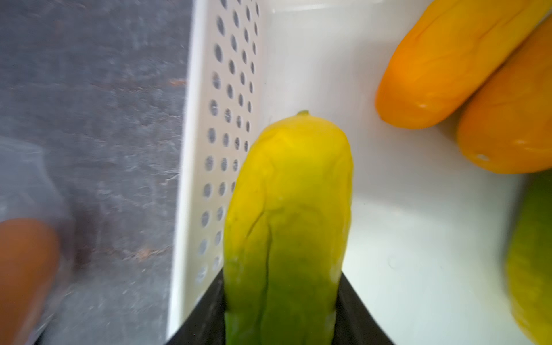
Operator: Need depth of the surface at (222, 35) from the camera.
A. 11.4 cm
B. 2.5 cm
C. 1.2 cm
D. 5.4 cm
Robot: A
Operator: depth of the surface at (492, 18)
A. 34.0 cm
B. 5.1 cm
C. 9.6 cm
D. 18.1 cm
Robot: C
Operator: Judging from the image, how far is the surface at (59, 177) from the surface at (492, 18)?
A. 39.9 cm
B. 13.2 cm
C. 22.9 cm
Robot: A
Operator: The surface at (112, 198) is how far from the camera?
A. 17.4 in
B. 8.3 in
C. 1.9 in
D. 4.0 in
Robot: B
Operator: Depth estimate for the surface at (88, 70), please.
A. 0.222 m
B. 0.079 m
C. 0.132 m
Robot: A
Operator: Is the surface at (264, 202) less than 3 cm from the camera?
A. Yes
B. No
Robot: B
